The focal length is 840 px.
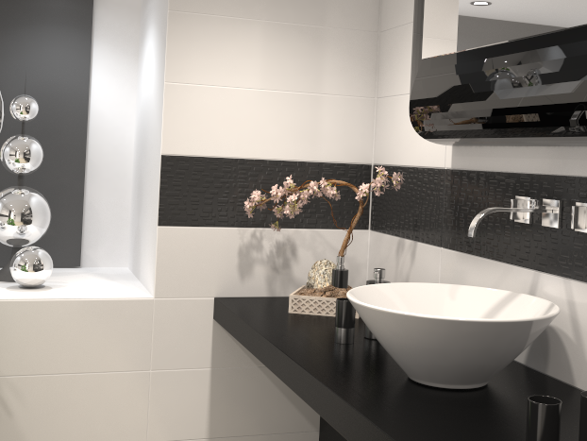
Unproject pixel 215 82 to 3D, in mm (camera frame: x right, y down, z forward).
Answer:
(-309, -547, 3298)

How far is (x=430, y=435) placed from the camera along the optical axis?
5.88 ft

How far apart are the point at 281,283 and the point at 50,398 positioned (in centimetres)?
98

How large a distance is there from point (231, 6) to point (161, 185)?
76cm

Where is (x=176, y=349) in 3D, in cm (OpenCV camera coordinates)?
(-46, 50, 335)

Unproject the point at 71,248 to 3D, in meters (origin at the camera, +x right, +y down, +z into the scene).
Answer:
(-1.04, 0.13, 3.99)

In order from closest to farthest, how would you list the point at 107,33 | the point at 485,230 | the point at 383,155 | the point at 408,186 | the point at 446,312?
1. the point at 446,312
2. the point at 485,230
3. the point at 408,186
4. the point at 383,155
5. the point at 107,33

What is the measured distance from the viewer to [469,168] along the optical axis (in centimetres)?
277

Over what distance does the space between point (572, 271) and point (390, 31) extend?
4.94 feet

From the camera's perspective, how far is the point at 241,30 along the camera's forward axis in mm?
3311

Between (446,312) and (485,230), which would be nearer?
(446,312)

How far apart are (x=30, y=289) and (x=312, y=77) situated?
4.62 feet

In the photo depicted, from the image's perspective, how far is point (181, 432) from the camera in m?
3.38

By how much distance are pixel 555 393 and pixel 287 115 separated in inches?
65.5

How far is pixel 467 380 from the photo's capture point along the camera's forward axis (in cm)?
213

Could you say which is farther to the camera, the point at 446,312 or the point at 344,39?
the point at 344,39

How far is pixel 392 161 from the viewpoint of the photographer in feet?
11.0

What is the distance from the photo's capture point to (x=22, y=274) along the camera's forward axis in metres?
3.32

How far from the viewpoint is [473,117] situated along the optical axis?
2.35 m

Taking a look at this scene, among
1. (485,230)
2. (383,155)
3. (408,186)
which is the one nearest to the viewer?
(485,230)

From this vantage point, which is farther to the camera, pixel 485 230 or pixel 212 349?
pixel 212 349

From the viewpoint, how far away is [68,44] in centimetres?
390

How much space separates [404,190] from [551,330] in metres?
1.04
